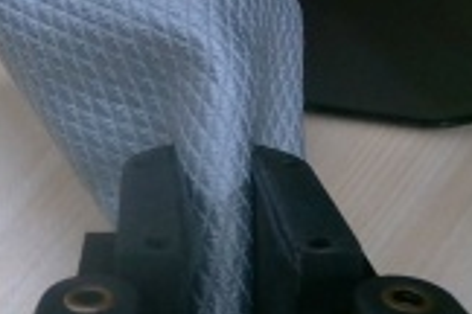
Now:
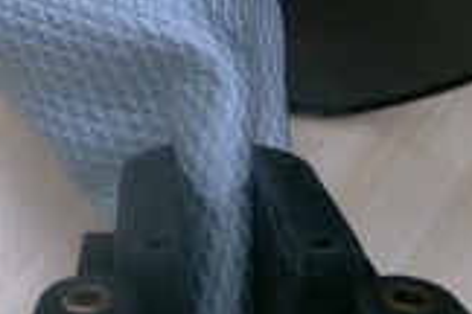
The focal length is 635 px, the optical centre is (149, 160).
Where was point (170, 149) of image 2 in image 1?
moved
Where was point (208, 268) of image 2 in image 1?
moved
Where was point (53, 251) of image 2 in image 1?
hidden
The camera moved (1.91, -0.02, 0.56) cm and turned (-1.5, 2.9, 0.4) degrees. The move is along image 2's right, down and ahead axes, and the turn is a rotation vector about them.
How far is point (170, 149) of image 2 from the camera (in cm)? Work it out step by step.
Match in image 1: it moved, so can't triangulate
Depth ≈ 9.1 cm
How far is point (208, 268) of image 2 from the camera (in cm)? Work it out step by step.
Match in image 1: it moved, so can't triangulate
Depth ≈ 8.8 cm
